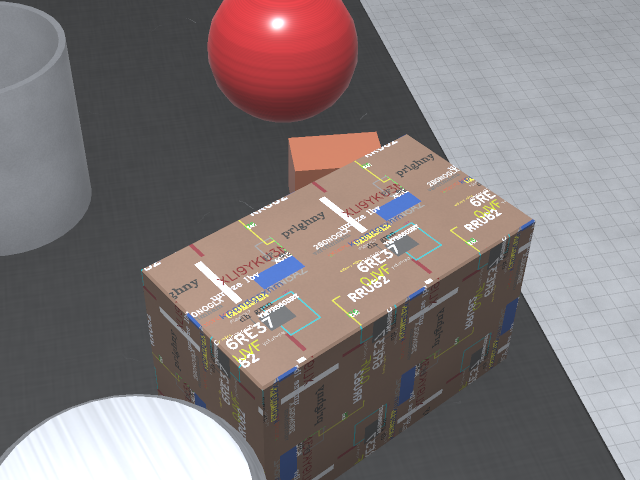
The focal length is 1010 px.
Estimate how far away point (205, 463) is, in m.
0.257
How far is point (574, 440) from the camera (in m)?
0.400
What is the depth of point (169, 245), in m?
0.480
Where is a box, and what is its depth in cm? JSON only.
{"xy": [341, 308], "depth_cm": 34.2}
